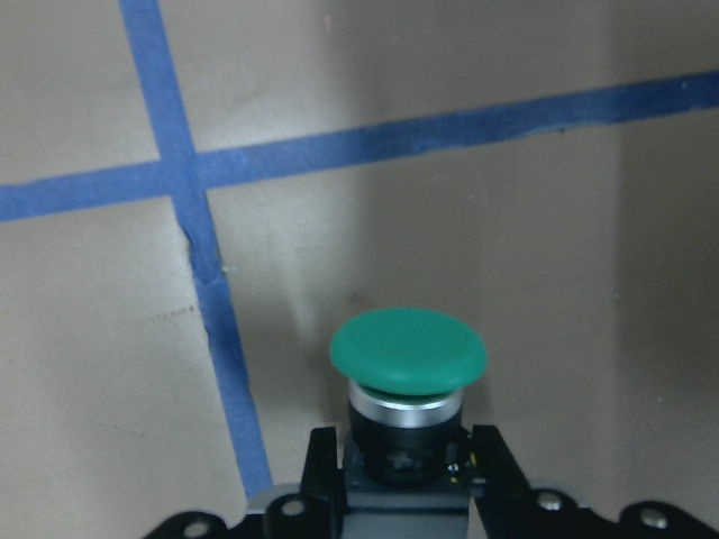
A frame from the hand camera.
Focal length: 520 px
Of the two, pixel x=404, y=367 and pixel x=151, y=163, the one nearest the camera is pixel x=404, y=367.
Of the two, pixel x=683, y=441 and pixel x=287, y=213, the farther is pixel x=683, y=441.
The straight-line distance between pixel x=151, y=163 and pixel x=404, y=367 is 9.0 cm.
From the camera's viewpoint, the farther of pixel x=202, y=35 and pixel x=74, y=337 is pixel x=74, y=337.
Pixel x=296, y=74 is at a depth of 14.1 cm.
